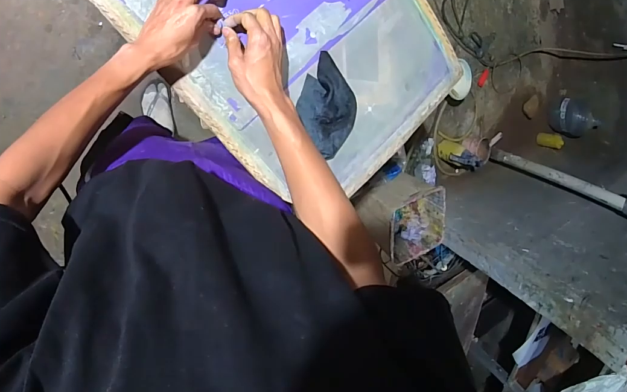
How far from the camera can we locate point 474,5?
5.602ft

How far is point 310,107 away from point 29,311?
0.483 m

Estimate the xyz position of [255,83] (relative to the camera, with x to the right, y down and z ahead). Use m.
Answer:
(-0.070, -0.141, 0.448)

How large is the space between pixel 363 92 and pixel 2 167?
0.577m

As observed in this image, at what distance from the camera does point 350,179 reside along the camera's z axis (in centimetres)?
65.7

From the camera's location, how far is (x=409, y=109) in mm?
658

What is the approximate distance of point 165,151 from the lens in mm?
476

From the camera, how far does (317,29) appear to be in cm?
54.0

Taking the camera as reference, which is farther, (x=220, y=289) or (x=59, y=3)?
(x=59, y=3)

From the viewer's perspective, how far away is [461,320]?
7.457 ft

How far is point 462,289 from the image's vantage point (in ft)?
6.828

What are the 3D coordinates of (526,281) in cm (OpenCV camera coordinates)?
(77.1, 30.2, 113.3)

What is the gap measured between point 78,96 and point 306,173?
28.0 cm

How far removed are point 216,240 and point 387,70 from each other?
0.536 m

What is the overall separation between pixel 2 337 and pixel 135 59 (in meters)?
0.341

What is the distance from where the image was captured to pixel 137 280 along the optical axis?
224 millimetres

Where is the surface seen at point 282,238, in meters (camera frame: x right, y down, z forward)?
(-0.029, 0.040, 0.353)

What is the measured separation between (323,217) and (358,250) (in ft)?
0.186

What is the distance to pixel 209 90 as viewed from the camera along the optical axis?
50.1 centimetres
